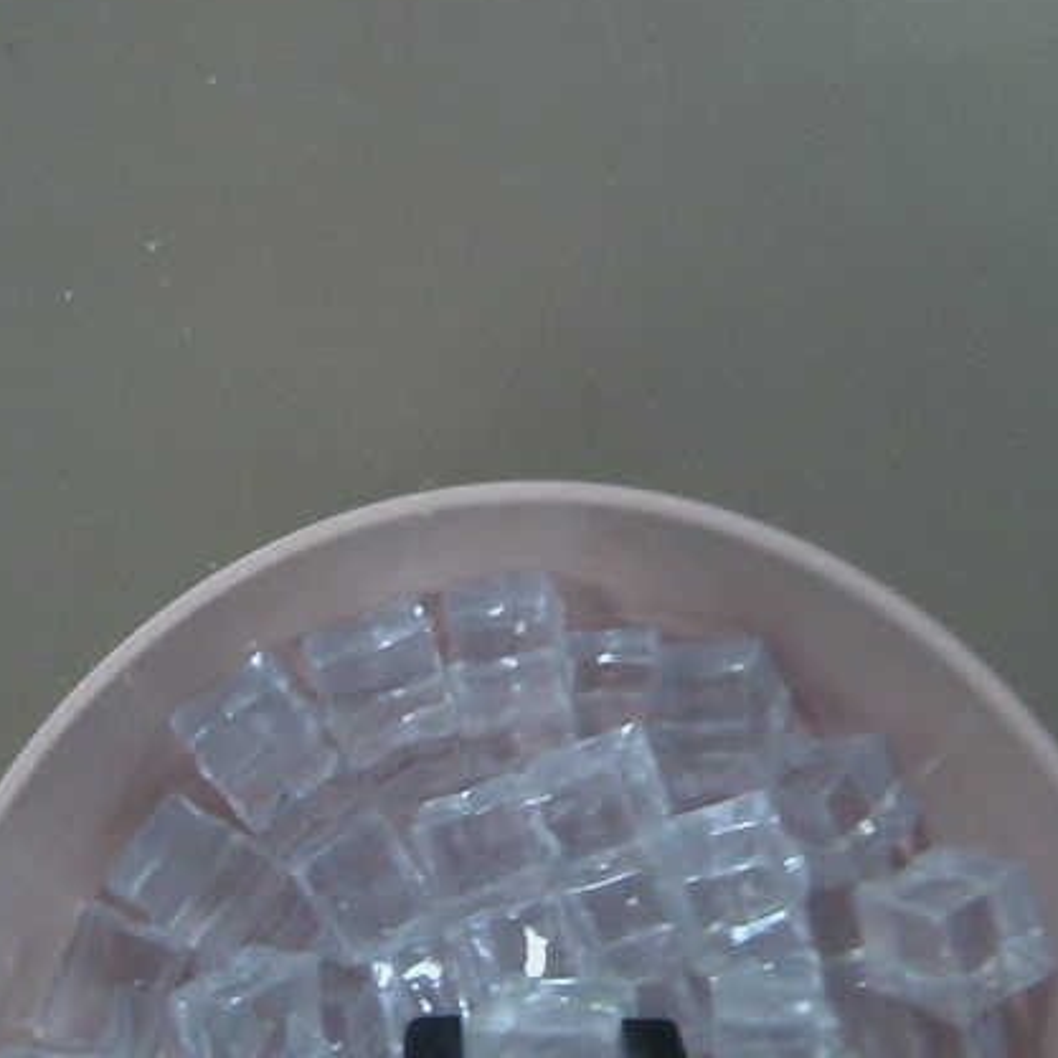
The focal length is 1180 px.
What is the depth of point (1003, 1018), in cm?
20.2
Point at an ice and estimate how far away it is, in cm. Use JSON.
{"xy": [952, 932], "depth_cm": 20.0}
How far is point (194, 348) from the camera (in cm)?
30.2
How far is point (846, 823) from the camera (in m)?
0.213
